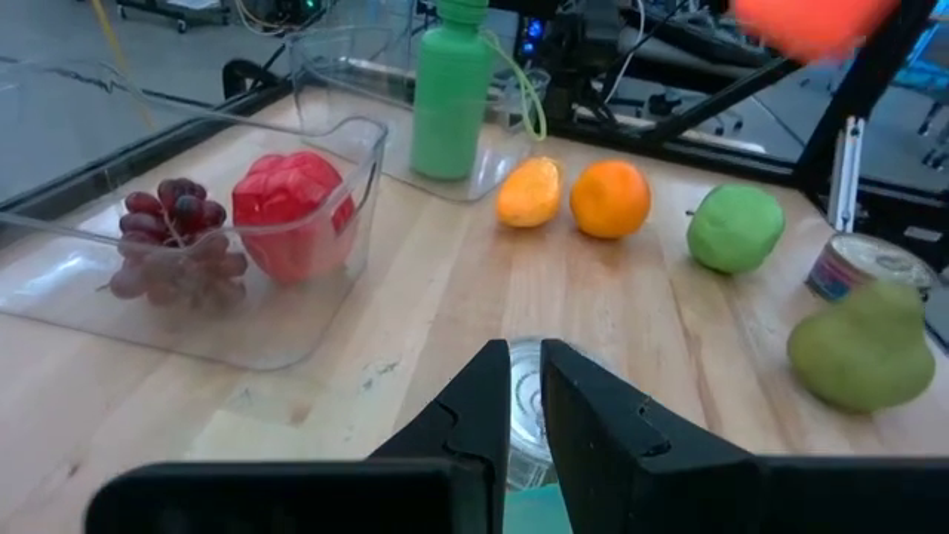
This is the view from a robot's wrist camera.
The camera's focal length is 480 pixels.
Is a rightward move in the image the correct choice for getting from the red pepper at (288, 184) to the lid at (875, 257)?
yes
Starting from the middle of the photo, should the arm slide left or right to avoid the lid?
left
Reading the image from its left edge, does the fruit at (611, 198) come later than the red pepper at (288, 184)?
yes
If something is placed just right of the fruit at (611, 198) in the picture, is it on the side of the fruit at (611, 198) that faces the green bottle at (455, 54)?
no
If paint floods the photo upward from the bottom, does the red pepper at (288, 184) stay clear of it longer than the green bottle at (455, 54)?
no
